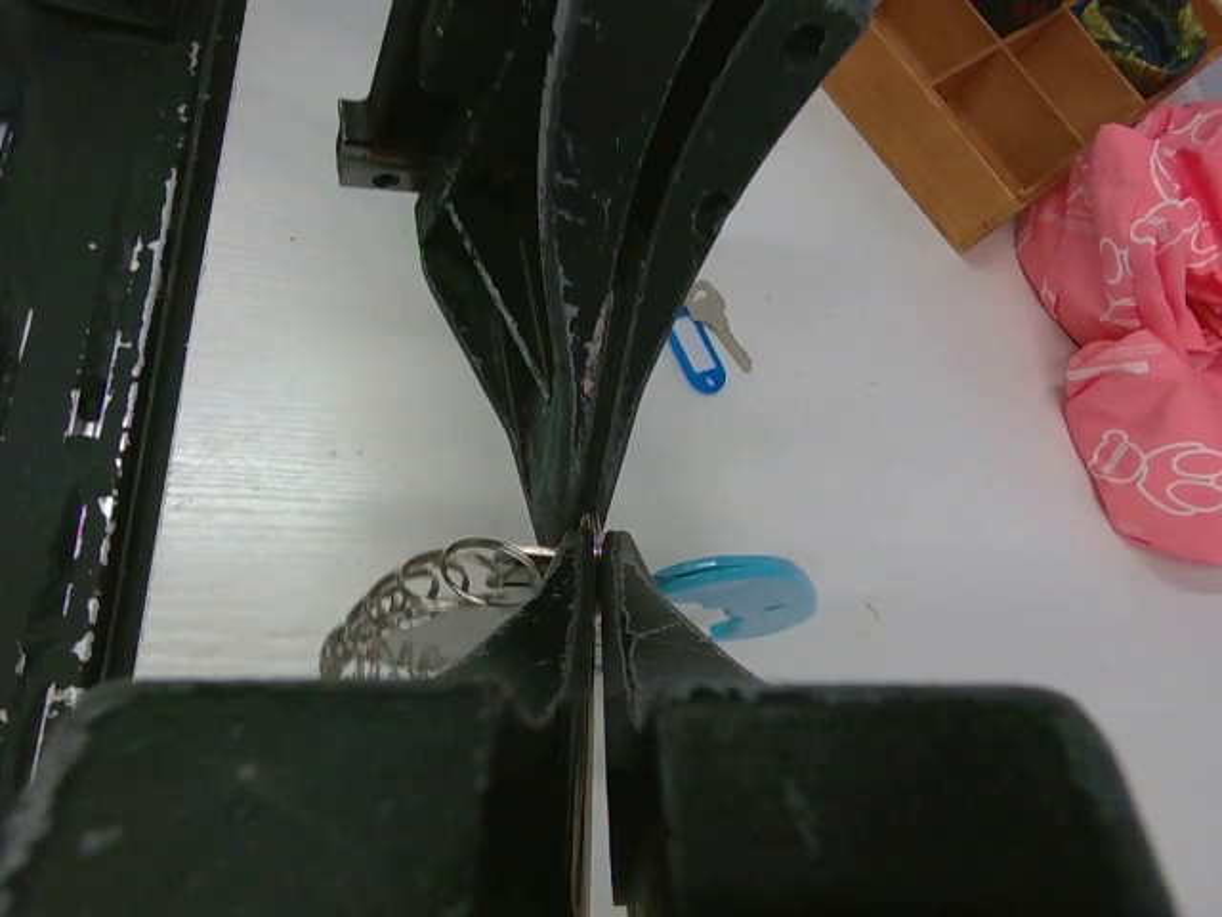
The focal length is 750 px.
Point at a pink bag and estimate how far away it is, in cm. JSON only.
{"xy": [1117, 249], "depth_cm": 38.9}
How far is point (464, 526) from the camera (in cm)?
30.5
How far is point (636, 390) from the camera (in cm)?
15.5
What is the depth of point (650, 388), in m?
0.353
